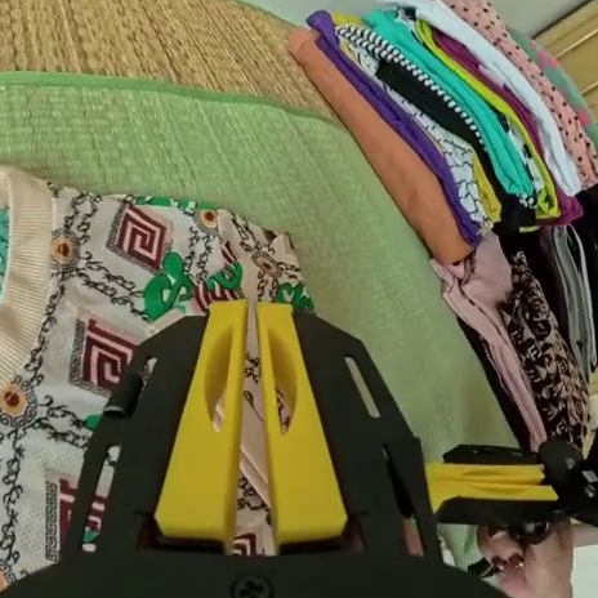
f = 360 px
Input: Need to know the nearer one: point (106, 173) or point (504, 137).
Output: Pretty sure it's point (106, 173).
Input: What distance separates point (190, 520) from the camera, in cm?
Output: The camera is 5.8 cm from point (190, 520).
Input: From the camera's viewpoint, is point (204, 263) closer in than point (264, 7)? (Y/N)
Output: Y
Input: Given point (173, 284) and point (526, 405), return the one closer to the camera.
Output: It's point (173, 284).
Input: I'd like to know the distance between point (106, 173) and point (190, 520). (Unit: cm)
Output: I get 24.9 cm.
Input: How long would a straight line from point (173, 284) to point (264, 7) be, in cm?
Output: The distance is about 66.9 cm.
